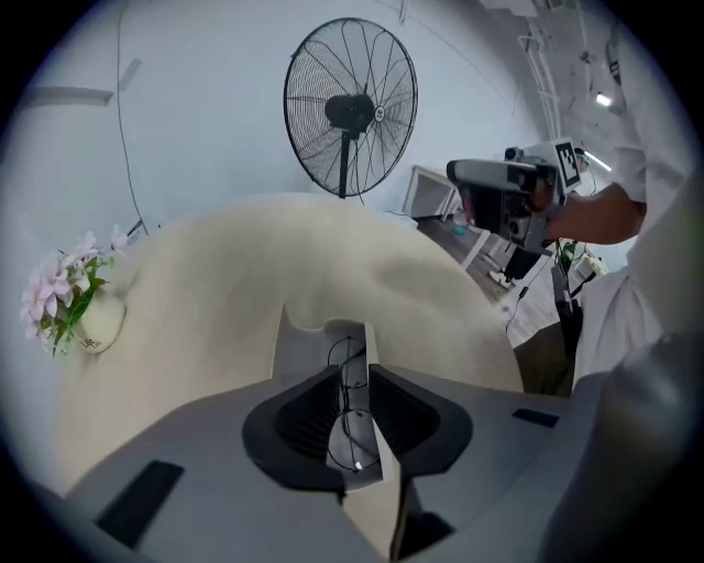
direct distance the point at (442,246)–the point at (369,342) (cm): 189.3
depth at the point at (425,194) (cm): 173.2
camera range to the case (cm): 20.1
